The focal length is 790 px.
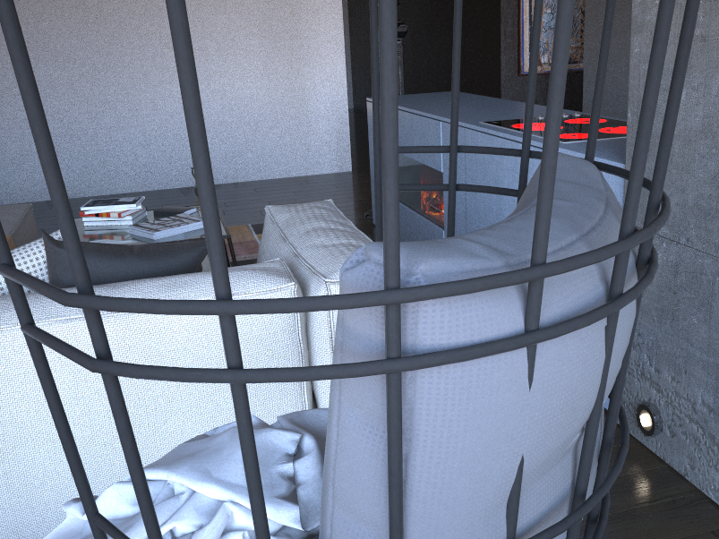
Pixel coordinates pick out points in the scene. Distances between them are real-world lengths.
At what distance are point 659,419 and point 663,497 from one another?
0.24 m

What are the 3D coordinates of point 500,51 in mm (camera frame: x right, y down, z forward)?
(1332, -2052, 7432)

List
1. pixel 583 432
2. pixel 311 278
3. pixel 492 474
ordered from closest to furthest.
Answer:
pixel 492 474
pixel 583 432
pixel 311 278

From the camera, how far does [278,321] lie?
6.73ft

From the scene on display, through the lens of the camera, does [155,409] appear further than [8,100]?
No

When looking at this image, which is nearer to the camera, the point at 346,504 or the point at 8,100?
the point at 346,504

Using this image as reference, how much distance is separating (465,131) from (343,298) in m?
3.07

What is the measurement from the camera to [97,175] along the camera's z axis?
6822 mm

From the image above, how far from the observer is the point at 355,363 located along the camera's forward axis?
58 centimetres

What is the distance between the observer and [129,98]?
22.0 ft

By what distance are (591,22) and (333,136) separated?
243 centimetres

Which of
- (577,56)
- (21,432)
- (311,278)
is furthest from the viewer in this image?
(577,56)

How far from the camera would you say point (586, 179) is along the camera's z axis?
91 cm

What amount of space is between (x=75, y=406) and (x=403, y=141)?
9.37 feet

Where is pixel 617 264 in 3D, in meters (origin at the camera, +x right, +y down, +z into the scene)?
(0.23, 0.00, 0.69)

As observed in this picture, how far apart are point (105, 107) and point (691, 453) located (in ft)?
18.9

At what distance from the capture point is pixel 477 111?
394cm

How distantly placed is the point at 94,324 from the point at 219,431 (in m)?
0.55

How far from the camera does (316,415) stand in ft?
3.70

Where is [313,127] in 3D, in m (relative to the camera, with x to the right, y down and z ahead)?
(-0.41, -1.28, 7.18)

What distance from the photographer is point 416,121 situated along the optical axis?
4.16 m

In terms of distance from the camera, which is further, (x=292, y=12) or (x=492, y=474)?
(x=292, y=12)

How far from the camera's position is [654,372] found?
7.56 feet
